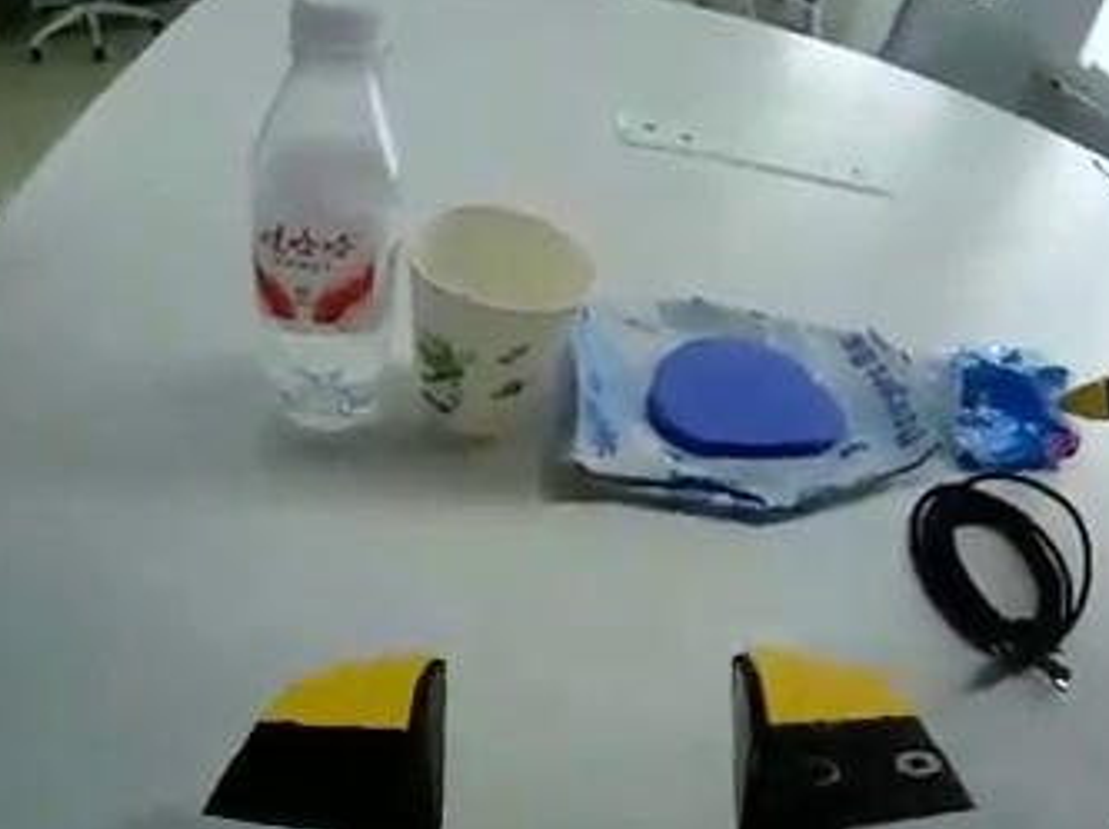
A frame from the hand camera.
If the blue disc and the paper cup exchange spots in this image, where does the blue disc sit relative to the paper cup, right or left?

left

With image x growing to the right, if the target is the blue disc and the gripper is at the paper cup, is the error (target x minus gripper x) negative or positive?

positive

